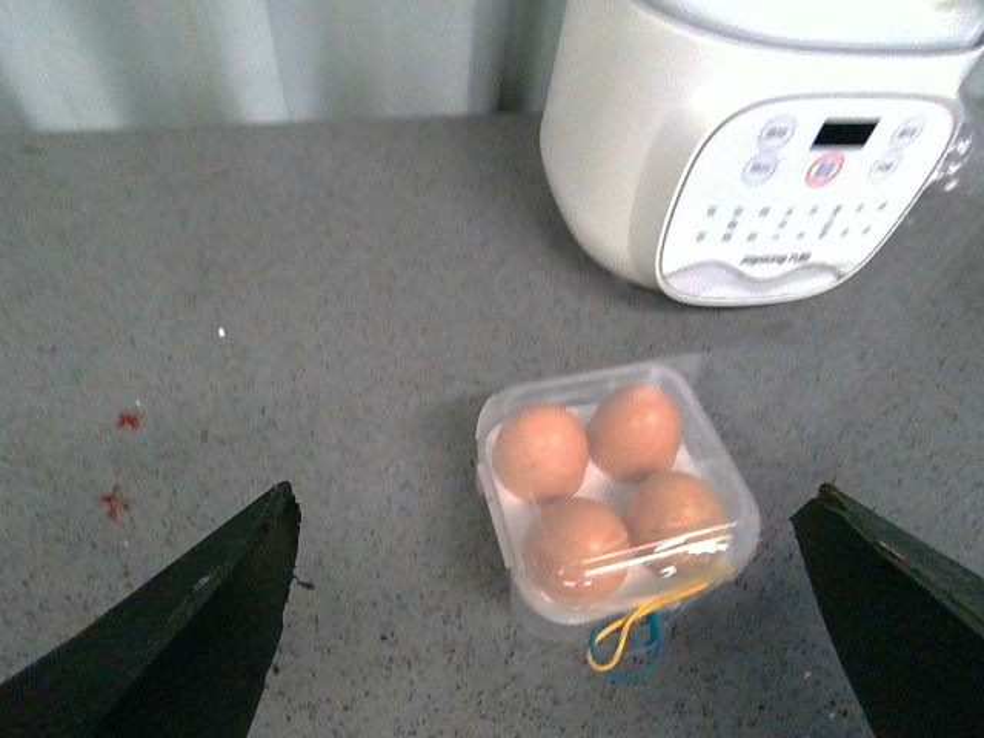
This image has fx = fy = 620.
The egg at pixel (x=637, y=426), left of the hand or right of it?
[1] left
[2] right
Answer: 2
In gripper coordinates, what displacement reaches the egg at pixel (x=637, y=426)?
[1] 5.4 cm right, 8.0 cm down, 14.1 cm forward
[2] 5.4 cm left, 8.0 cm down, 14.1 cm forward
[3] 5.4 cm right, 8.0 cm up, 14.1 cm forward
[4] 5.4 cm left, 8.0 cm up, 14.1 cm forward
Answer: 1
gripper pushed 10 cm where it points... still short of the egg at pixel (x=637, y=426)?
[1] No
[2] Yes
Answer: 2
